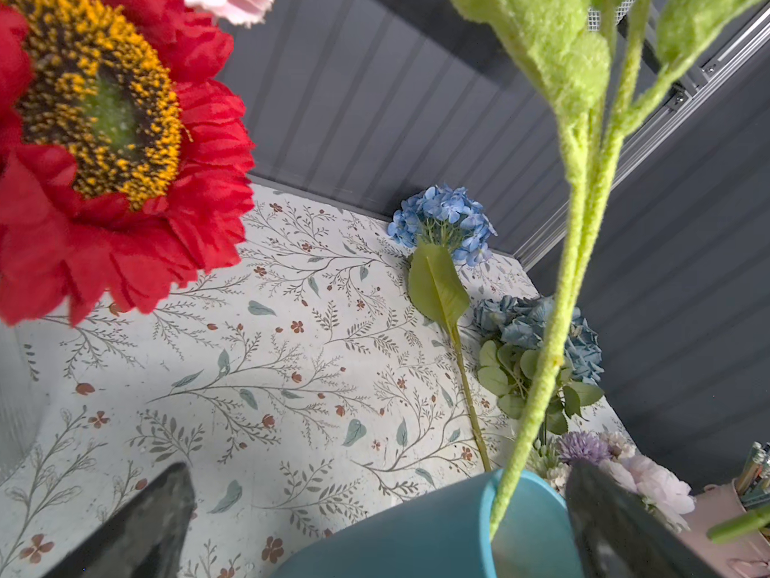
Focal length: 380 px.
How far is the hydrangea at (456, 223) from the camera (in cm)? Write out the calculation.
Real span ≈ 16.2 cm
Opposite edges: (401, 206), (493, 235)
Apparent span = √((493 − 401)² + (235 − 206)²) = 96 px
Distance from the camera = focal length × real span / apparent span = 380 × 16.2 / 96 = 64.1 cm
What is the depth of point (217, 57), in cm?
12.2
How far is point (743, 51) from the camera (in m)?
0.655
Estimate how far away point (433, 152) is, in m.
0.669
